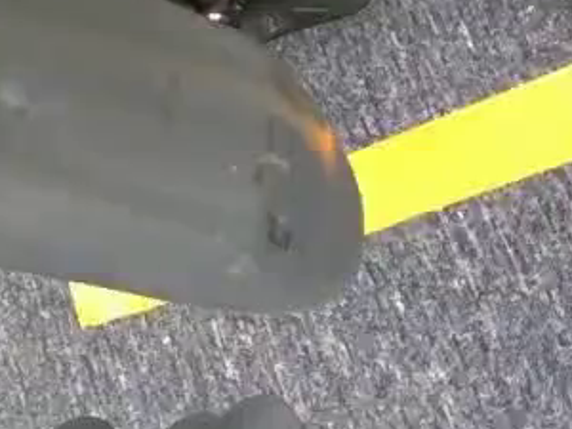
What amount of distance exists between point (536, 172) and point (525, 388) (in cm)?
13.8

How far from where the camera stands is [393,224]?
60.3 centimetres

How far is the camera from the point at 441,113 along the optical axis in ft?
1.967

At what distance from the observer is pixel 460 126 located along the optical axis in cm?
59.6

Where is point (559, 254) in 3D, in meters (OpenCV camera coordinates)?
(0.166, 0.026, 0.577)

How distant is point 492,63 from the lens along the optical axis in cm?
59.3

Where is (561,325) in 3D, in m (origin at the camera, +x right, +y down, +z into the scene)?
(0.167, 0.070, 0.574)

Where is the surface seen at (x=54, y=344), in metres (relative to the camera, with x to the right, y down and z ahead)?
(-0.192, 0.109, 0.666)

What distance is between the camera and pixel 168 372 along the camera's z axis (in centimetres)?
64.0

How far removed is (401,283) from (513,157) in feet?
0.358

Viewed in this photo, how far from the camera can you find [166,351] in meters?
0.641

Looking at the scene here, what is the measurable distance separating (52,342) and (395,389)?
27.3 cm

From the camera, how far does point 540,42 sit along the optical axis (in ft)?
1.923

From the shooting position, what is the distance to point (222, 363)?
0.629 metres

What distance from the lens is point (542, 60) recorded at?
0.585 m
